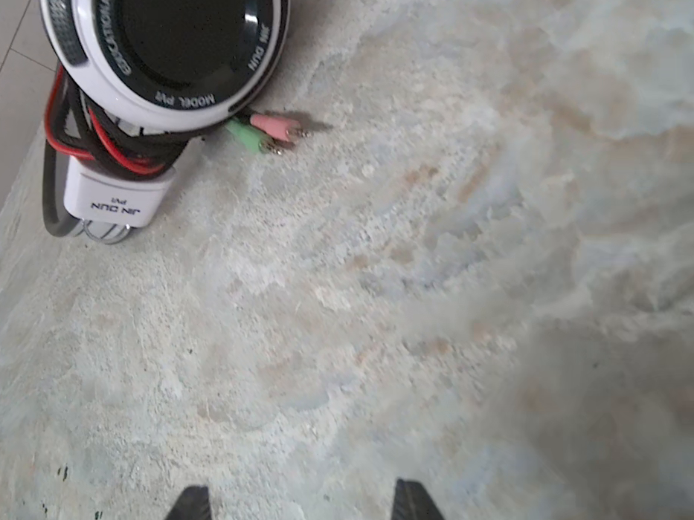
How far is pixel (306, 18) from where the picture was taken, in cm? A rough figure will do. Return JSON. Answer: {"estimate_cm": 23}
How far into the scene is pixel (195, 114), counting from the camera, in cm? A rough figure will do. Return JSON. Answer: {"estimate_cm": 20}
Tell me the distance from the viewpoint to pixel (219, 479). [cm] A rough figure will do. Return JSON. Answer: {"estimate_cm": 19}
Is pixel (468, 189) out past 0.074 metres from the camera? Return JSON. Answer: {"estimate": true}
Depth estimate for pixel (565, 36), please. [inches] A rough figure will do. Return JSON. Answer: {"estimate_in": 6}
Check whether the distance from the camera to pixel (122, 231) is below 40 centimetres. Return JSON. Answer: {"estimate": true}
